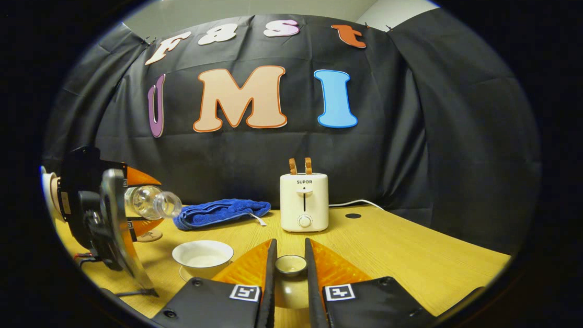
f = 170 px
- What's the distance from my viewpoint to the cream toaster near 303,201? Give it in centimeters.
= 42.1
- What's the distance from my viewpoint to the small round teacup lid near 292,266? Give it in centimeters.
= 10.0
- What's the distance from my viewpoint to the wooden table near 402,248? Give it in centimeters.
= 25.7
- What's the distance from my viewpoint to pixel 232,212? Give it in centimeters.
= 52.5
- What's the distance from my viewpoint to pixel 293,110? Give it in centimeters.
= 67.4
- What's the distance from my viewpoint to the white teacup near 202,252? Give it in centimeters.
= 19.4
